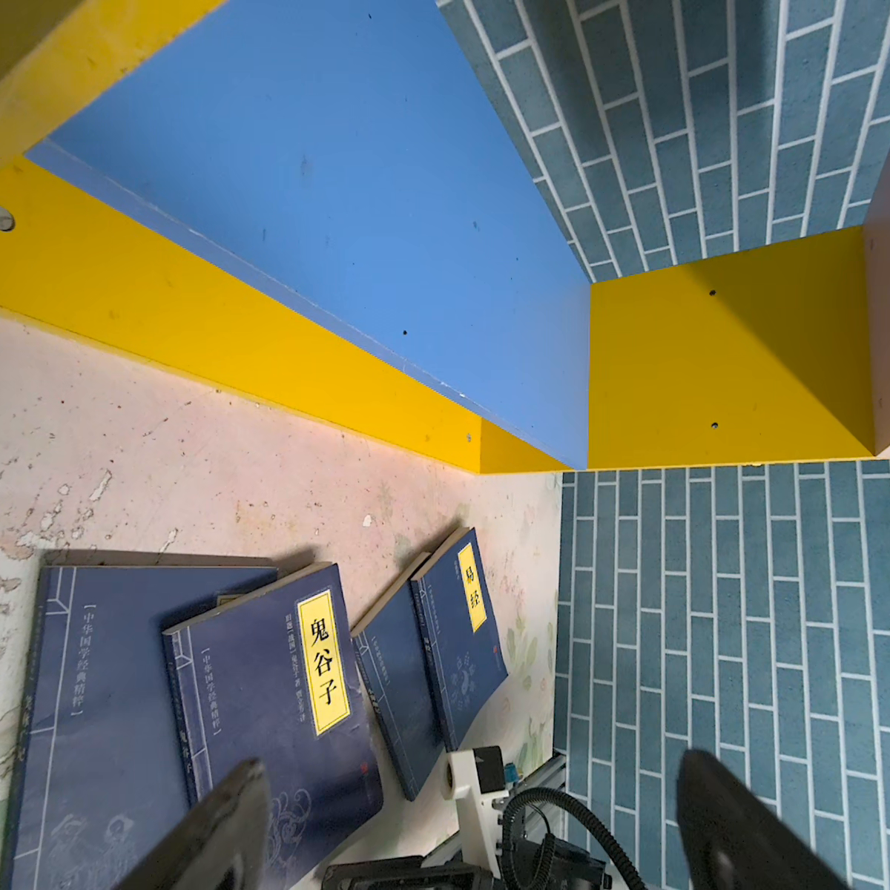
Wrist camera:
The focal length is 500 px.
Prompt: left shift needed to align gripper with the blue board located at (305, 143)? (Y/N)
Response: Y.

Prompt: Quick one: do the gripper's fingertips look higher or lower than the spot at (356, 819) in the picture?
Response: Higher.

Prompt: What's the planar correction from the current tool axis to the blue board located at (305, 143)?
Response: 6.3 cm left, then 11.2 cm up.

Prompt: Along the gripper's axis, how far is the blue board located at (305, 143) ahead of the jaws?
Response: About 17.4 cm.

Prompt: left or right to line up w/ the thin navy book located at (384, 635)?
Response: Left.

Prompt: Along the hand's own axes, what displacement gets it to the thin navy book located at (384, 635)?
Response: 7.2 cm left, then 21.8 cm down, then 27.7 cm forward.

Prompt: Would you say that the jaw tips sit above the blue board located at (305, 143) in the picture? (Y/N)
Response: N.

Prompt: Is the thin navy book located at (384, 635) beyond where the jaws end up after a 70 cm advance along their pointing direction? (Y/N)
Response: N.

